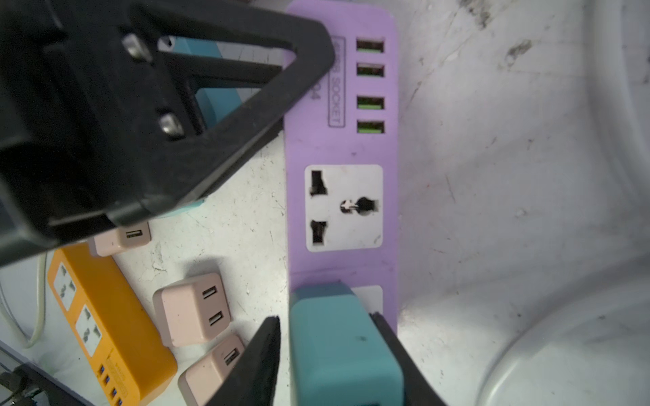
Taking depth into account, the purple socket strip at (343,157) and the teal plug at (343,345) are 6.1 cm apart.
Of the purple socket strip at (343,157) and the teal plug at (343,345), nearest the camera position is the teal plug.
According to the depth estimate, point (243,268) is 17.0 cm from the camera.
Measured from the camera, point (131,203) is 6.0 cm away.
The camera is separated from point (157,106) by 6.4 cm.
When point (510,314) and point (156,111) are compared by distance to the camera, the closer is point (156,111).
